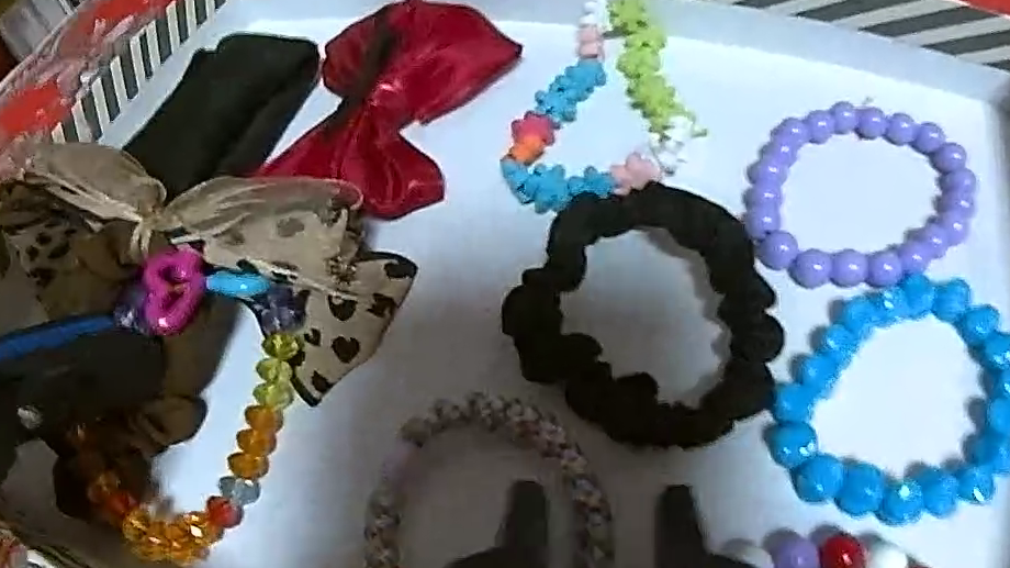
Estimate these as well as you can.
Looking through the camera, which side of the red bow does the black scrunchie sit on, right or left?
Right
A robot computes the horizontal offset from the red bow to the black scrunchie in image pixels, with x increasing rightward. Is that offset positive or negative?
Positive
